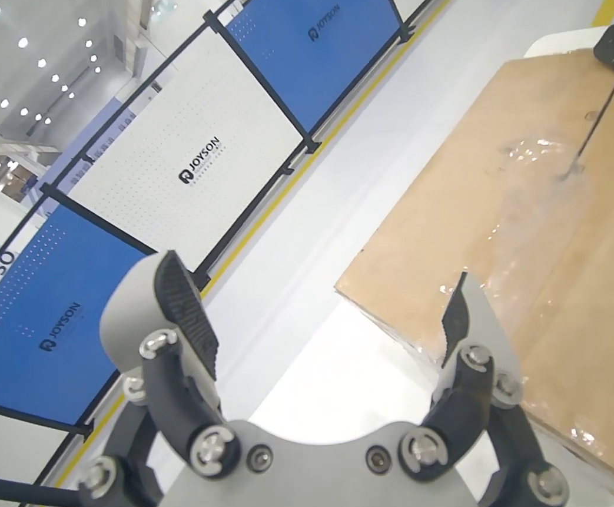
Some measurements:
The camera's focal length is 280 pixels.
<question>Could you work out the distance between the box at column 571, row 244 and the surface at column 327, row 159?
Options: 4.66 meters | 2.24 meters | 9.68 meters</question>
<answer>2.24 meters</answer>
<question>Could you work out the distance between the surface at column 510, row 463 and the surface at column 316, row 116?
Options: 6.56 meters | 4.27 meters | 10.09 meters | 2.78 meters</question>
<answer>2.78 meters</answer>
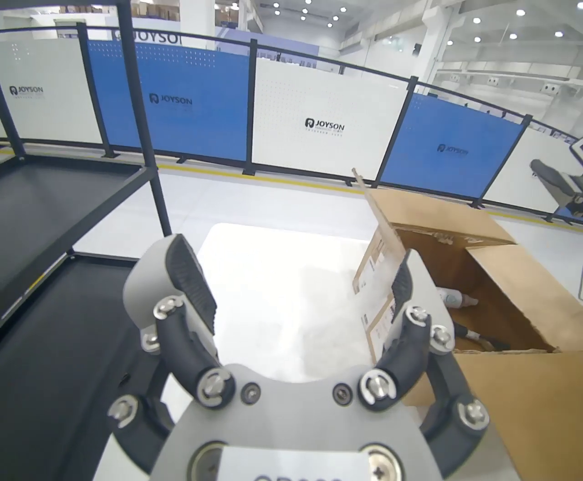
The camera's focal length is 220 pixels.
<question>Could you work out the distance between the white bottle at column 456, row 299 and the surface at column 300, row 201?
Options: 0.79 meters | 1.86 meters | 1.21 meters | 2.85 meters</question>
<answer>1.86 meters</answer>
<question>Could you work out the distance between the surface at column 242, row 186 and the surface at column 163, row 38?
Options: 1.42 meters | 0.65 meters</question>
<answer>1.42 meters</answer>
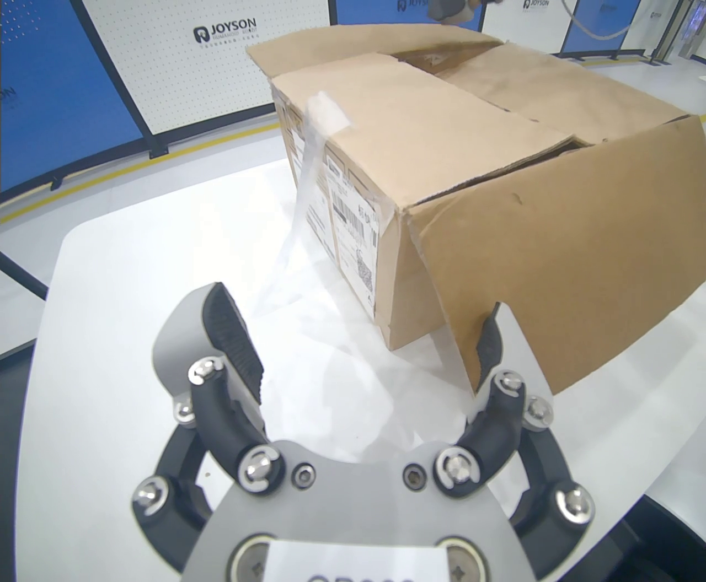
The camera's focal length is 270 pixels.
<question>Could you work out the distance between the surface at column 481, row 111 and the shipping label at column 354, row 231?
Options: 0.04 meters | 0.02 meters | 0.12 meters | 0.07 meters</question>
<answer>0.12 meters</answer>
<question>Could you work out the distance between the surface at column 503, row 271 and the surface at column 593, row 57?
Options: 11.35 meters | 5.20 meters | 2.38 meters</question>
<answer>5.20 meters</answer>
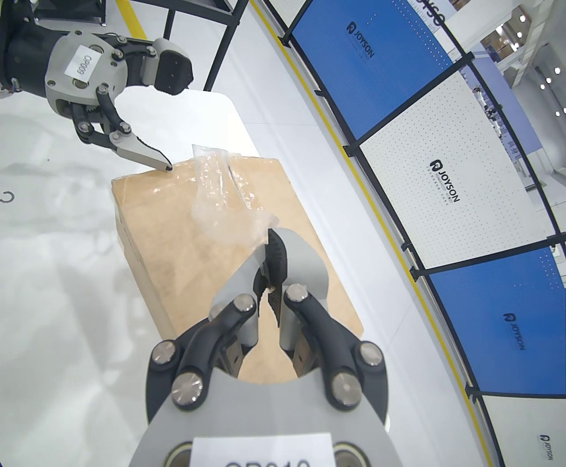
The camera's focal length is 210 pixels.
<question>Could you work out the distance between the surface at column 179, row 102 and the box at column 177, row 229?
Options: 0.42 meters | 0.21 meters | 0.10 meters</question>
<answer>0.42 meters</answer>
<question>Could you work out the distance between the surface at column 207, row 247 and the surface at column 78, row 119?
Options: 0.07 meters | 0.10 meters | 0.15 meters</question>
<answer>0.15 meters</answer>
